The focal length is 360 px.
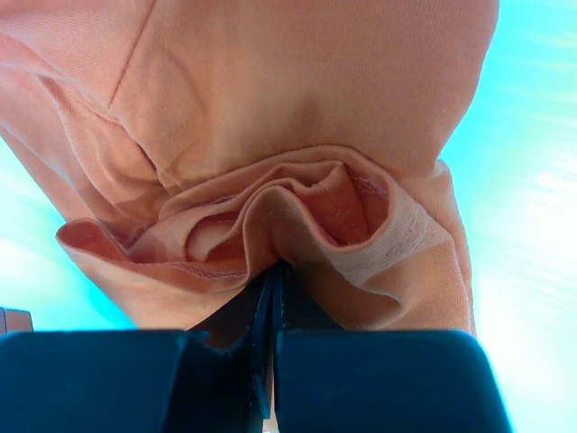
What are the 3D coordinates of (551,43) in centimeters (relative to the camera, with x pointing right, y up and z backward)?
(5.7, 3.9, -7.8)

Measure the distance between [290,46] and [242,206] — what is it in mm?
53

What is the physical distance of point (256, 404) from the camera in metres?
0.062

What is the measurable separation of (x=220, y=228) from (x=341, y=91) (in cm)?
6.3

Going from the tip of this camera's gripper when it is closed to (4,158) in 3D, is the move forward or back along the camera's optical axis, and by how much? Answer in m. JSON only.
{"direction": "forward", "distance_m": 0.027}

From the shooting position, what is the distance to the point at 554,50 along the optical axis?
7.8 centimetres

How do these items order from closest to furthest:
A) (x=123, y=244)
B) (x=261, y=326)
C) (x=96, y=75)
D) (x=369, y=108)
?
(x=261, y=326) < (x=369, y=108) < (x=96, y=75) < (x=123, y=244)

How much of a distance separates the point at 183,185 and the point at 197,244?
0.94 inches

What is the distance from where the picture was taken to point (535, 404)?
143 mm

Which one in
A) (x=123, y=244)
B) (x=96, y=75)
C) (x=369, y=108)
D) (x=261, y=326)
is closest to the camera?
(x=261, y=326)

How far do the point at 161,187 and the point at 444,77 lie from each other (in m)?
0.109

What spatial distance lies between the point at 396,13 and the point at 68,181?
14.9 cm

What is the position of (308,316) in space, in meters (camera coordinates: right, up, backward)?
(0.004, -0.024, -0.086)

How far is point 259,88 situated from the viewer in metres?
0.109

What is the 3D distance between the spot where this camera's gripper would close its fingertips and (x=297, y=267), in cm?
2.4

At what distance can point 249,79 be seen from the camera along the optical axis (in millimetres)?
109

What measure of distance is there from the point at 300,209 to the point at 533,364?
0.106 meters

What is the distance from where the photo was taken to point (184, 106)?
121 mm

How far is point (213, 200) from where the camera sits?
13.3 cm

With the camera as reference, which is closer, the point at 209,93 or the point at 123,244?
the point at 209,93

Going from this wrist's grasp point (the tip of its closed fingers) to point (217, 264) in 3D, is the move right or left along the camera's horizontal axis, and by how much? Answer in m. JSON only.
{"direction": "left", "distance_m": 0.022}

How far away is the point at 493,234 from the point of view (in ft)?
0.353

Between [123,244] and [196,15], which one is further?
[123,244]

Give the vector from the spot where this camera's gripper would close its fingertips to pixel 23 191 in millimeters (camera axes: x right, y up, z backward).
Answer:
(-137, 34, -39)

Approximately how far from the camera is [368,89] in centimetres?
9.9

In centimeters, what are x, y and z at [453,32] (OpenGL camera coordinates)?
(3.9, 4.5, -8.5)

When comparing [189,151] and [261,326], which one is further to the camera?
[189,151]
